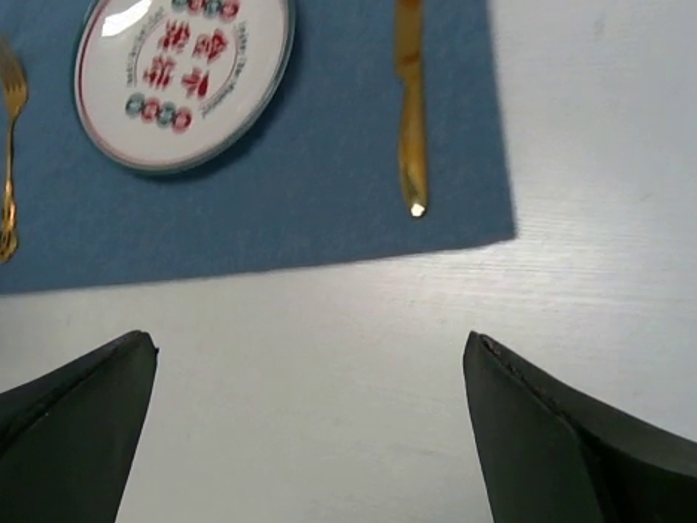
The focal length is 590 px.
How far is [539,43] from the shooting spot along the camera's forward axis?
0.38m

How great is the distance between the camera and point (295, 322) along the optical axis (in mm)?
400

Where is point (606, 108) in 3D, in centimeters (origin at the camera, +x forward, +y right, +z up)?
(36.1, 15.8, 9.3)

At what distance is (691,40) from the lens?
1.160 ft

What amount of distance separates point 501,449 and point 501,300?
0.25m

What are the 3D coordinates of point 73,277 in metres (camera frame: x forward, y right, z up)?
(0.466, -0.223, -0.013)

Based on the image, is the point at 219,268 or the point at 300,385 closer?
the point at 300,385

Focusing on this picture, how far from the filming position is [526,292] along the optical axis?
0.35 metres

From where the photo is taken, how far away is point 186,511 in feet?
1.31

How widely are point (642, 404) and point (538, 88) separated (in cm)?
20.1

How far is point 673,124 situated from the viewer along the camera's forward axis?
34.7 cm

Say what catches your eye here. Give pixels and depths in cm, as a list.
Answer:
- knife (411, 64): 40.4 cm

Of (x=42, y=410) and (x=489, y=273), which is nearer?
(x=42, y=410)

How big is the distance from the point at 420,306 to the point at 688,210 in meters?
0.16

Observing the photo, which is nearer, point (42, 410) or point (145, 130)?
point (42, 410)

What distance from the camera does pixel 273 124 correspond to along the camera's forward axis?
431 millimetres

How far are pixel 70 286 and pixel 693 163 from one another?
449 millimetres

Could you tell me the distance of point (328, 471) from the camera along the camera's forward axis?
0.37m
